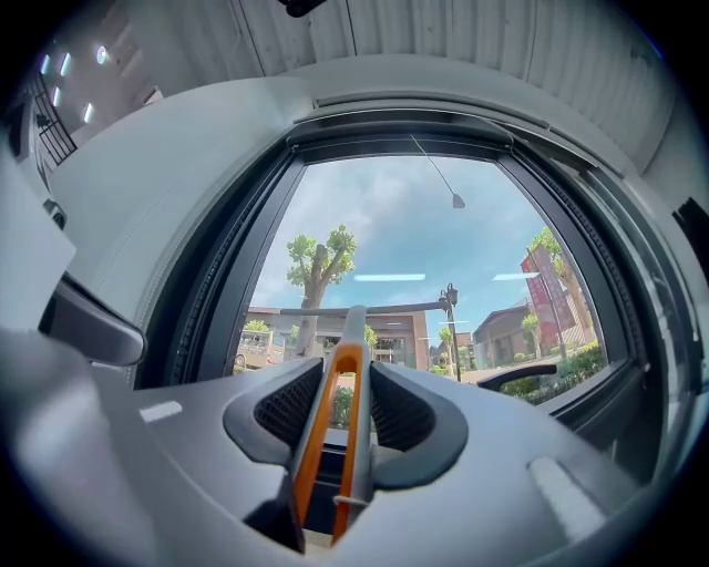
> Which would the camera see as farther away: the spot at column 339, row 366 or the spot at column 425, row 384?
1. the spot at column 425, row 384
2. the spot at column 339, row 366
2
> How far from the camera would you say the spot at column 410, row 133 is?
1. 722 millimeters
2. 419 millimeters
2
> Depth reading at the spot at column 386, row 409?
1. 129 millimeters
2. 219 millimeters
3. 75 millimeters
3
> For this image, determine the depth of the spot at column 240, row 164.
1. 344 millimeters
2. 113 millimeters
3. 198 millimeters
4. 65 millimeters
1
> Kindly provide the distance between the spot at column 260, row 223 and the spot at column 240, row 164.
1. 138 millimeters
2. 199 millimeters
2
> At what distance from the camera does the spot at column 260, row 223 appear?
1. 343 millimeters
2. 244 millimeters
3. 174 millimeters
1
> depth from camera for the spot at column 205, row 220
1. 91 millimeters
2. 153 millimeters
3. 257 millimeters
3
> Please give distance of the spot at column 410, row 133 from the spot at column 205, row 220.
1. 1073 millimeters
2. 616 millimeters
2
